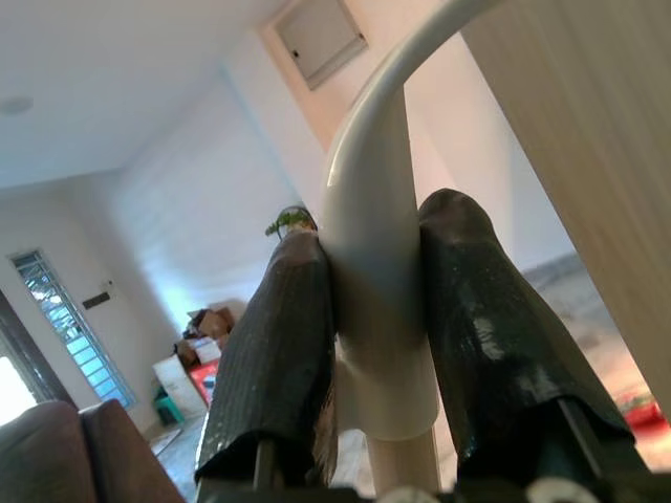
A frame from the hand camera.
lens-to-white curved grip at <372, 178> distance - 7.5 cm
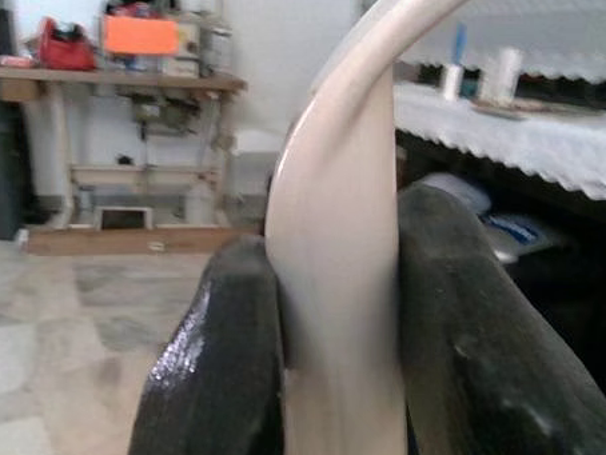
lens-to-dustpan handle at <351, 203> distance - 7.6 cm
